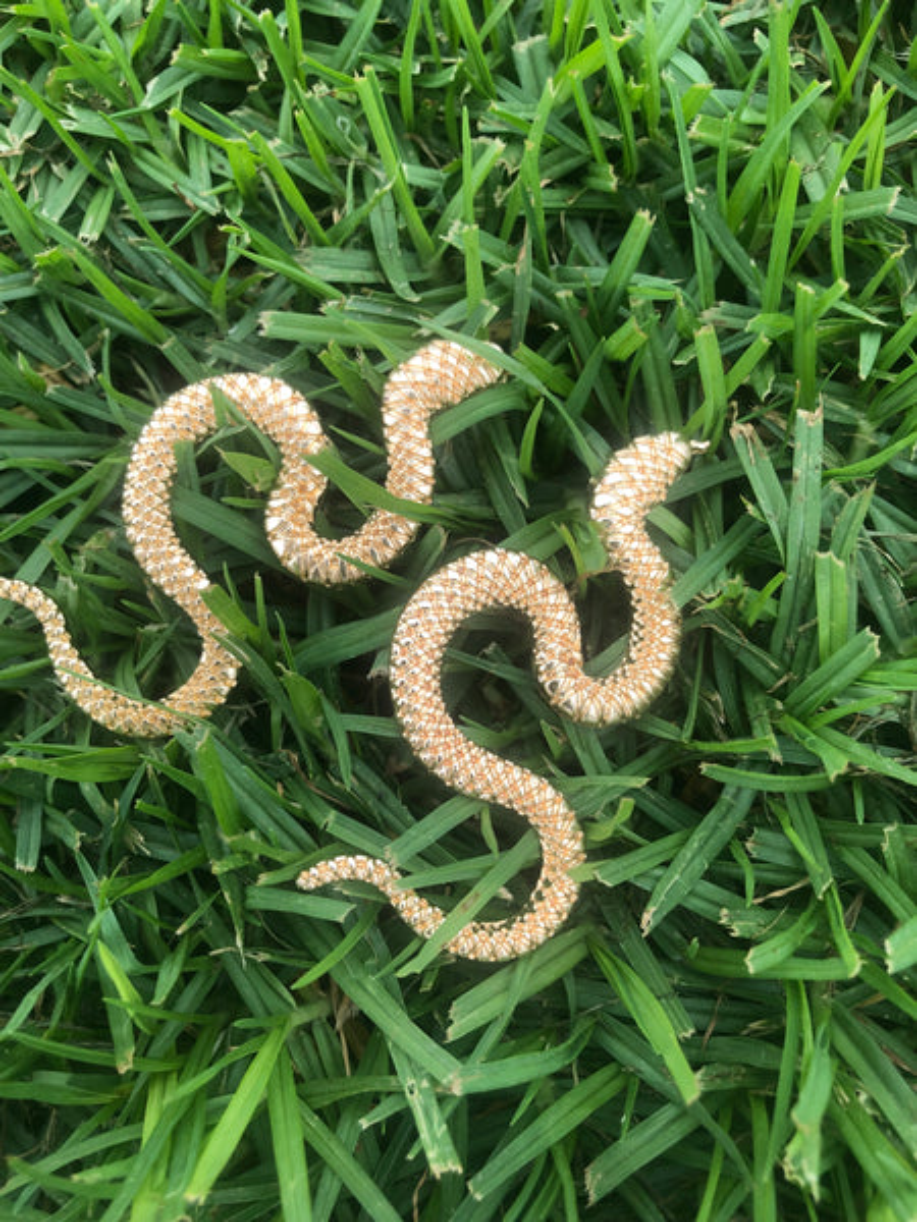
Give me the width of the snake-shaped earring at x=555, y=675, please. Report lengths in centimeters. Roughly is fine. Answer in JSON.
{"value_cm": 3}
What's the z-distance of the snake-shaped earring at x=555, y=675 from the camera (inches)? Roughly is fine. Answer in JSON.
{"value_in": 9}
